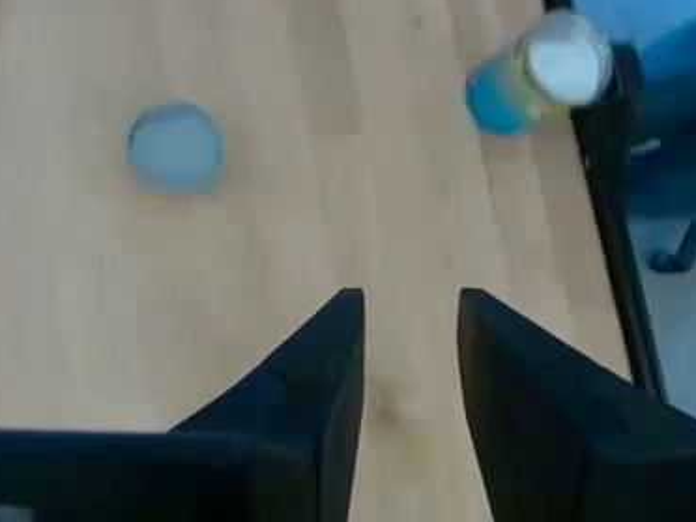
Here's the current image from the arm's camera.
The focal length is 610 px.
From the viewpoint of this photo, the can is 40.7 cm away.
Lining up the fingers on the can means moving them 12.0 cm to the right and 0.1 cm up.
